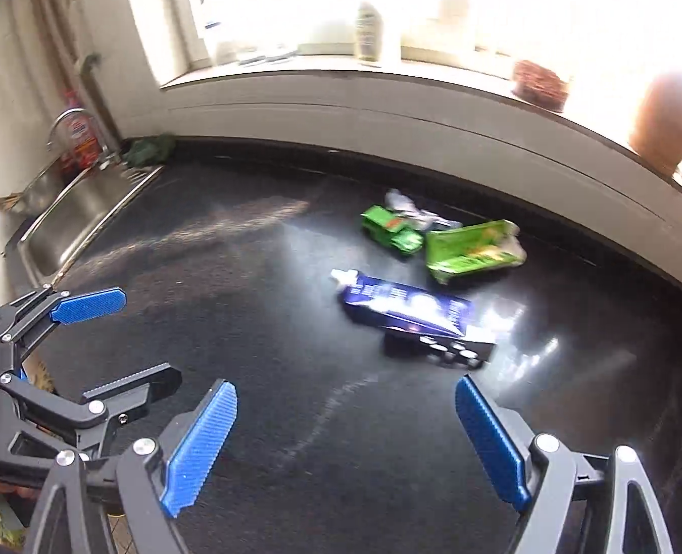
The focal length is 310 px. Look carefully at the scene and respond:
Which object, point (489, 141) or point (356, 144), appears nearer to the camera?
point (489, 141)

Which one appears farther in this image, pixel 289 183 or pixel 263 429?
pixel 289 183

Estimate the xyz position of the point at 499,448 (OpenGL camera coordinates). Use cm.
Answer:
(4.6, -4.9, -7.1)

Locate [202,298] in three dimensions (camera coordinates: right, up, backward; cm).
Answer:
(-16.9, -2.4, -35.1)

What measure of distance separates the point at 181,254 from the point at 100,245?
23.5 centimetres

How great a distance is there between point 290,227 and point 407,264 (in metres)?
0.165

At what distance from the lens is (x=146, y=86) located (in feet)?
1.641

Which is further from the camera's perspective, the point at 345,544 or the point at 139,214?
the point at 139,214

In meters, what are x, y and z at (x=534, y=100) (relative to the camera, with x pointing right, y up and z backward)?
(0.213, 0.204, -0.256)

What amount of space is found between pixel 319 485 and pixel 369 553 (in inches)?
3.04

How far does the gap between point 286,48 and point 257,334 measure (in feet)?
1.436

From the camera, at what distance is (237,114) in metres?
0.479

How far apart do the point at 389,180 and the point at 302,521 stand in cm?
43.0

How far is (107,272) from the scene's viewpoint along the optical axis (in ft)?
1.331

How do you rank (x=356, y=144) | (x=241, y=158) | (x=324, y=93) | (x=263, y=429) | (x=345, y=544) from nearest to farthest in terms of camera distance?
(x=345, y=544) → (x=263, y=429) → (x=324, y=93) → (x=356, y=144) → (x=241, y=158)

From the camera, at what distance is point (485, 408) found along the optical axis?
8.7 cm

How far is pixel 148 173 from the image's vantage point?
1.875 ft

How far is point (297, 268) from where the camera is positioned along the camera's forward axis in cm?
36.5

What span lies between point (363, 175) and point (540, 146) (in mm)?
257

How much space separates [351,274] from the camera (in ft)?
1.055

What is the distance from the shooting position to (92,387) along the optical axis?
0.931 feet

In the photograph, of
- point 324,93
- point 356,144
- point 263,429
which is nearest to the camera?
point 263,429

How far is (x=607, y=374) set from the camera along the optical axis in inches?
9.44
